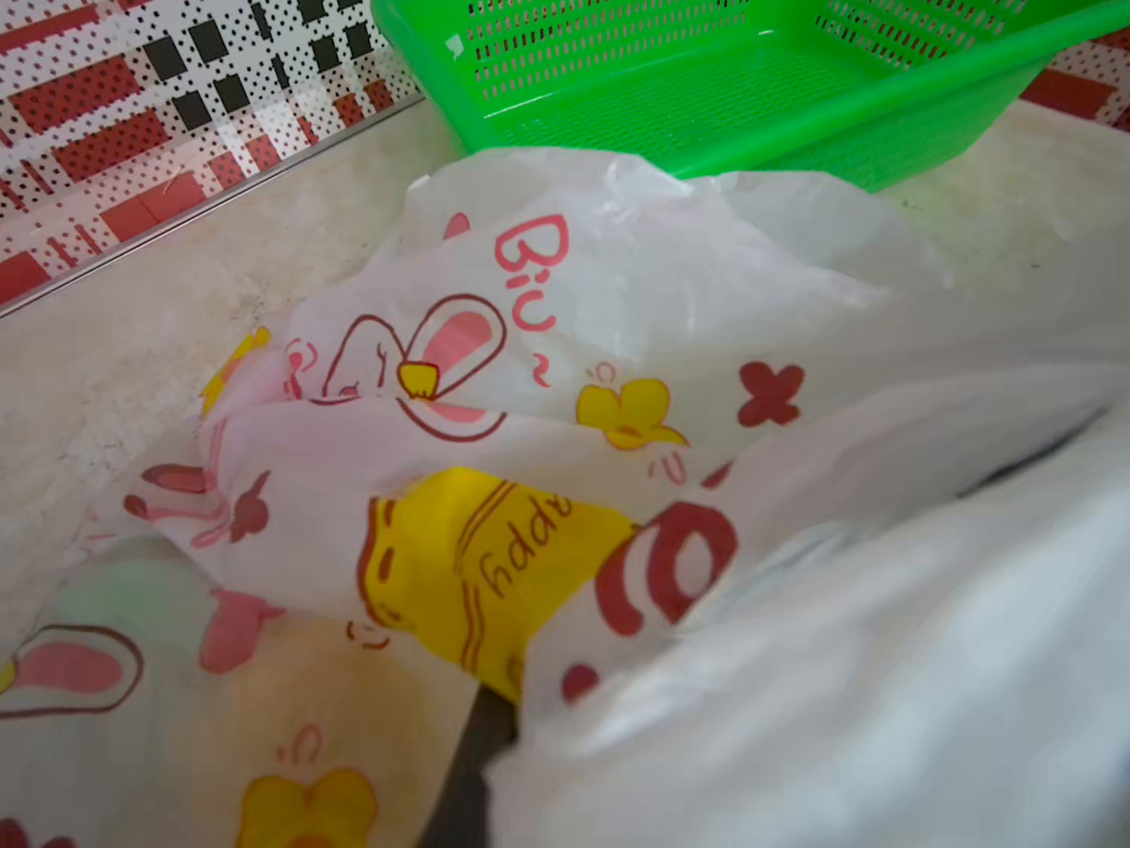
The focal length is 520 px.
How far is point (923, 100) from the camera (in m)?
0.24
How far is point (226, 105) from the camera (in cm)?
38.8
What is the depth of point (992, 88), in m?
0.26
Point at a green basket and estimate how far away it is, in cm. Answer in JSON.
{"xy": [708, 48], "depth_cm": 43.1}
